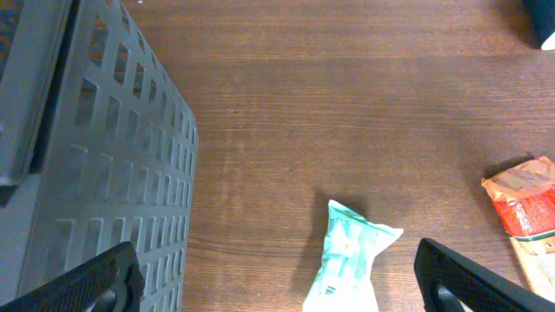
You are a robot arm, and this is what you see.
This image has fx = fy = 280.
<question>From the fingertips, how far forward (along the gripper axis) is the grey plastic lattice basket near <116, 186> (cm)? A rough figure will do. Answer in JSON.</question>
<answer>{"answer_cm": 8}</answer>
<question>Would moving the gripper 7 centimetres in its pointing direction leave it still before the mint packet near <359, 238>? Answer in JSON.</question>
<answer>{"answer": true}</answer>
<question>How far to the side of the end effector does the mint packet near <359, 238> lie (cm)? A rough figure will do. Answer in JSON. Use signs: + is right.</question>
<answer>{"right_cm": 9}</answer>
